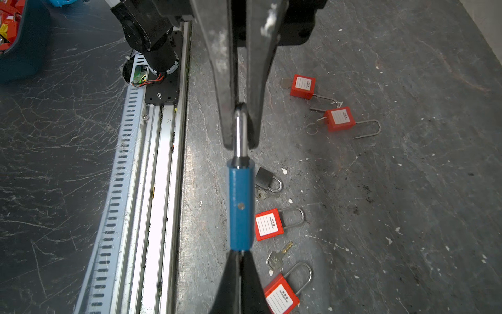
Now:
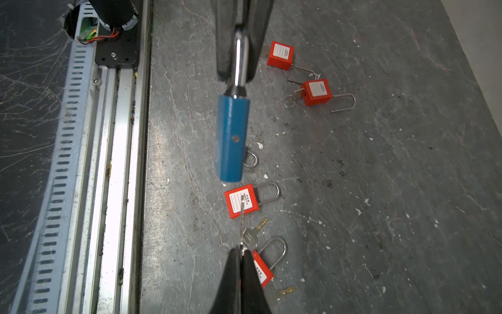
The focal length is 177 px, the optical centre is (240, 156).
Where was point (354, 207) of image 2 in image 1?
[384, 235]
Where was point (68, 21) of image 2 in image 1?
[125, 68]
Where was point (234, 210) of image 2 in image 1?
[261, 233]
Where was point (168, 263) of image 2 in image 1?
[200, 280]
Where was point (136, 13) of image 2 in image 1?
[177, 59]
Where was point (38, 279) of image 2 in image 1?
[95, 285]
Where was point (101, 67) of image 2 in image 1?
[149, 105]
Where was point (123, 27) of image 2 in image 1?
[167, 71]
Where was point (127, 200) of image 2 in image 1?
[166, 219]
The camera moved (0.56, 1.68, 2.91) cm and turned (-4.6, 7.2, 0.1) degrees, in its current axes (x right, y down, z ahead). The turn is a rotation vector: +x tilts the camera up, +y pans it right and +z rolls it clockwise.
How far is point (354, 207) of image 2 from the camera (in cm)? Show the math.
In image 1: (384, 235)
Lens distortion: small
Without the rotation = (384, 235) rotated by (4.6, -7.2, -0.1) degrees = (347, 212)
Disparity in x = 347 − 354 = -7 px, too small to triangulate
Depth by eye ≈ 30.3 cm
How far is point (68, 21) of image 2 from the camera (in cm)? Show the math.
In image 1: (125, 68)
Lens distortion: small, but non-square pixels can throw off triangulation
Depth by eye ≈ 33.7 cm
